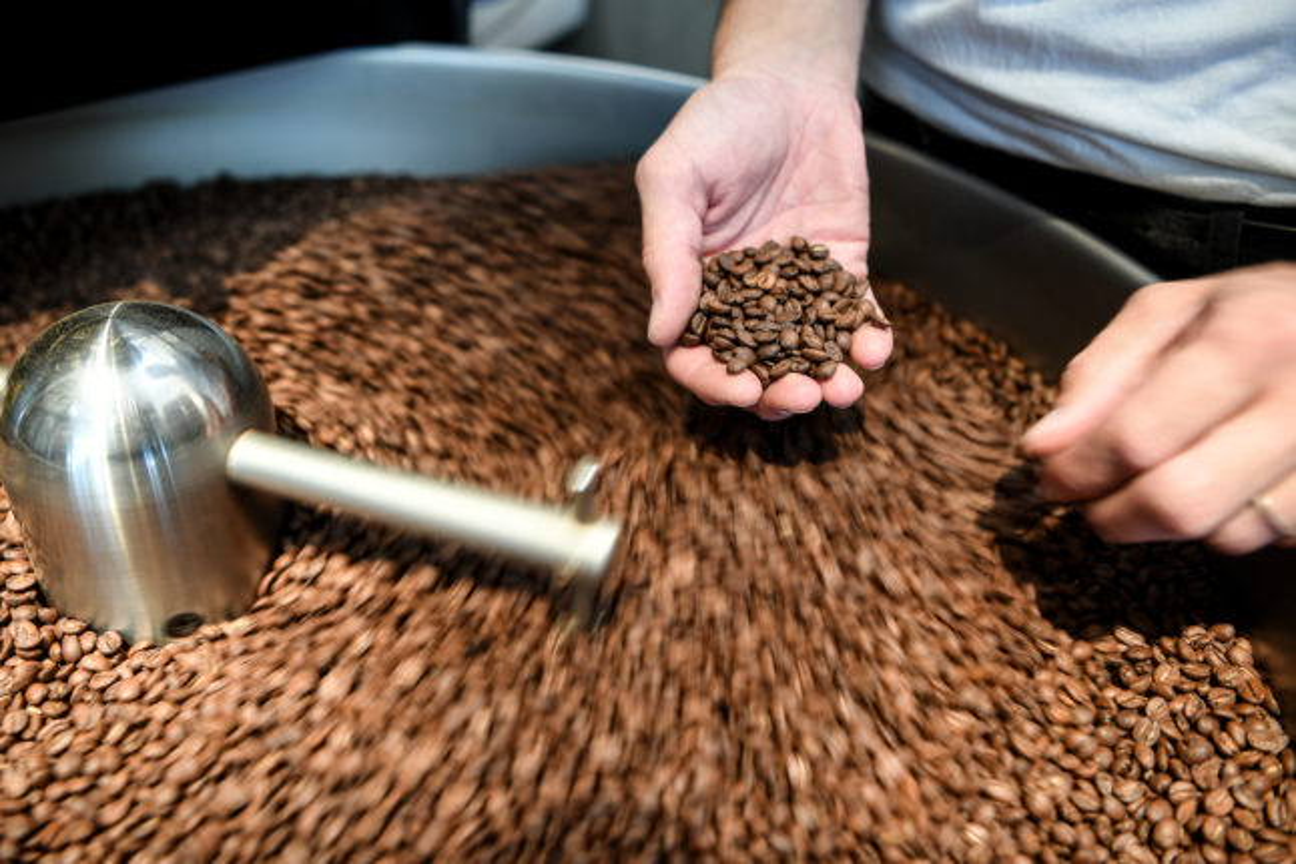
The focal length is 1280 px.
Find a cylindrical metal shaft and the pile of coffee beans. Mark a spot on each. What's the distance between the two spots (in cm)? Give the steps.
Cylindrical metal shaft: pixel (422, 504), depth ~ 52.5 cm
Pile of coffee beans: pixel (779, 311), depth ~ 69.0 cm
Gap in the image plane ~ 18.8 cm
Depth gap = 69.0 - 52.5 = 16.5 cm
Straight-line distance = sqrt(gap in the image plane**2 + depth gap**2) = sqrt(18.8**2 + 16.5**2) = 25.0 cm
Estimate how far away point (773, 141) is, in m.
0.762
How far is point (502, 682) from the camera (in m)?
0.584
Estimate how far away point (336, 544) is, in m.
0.639
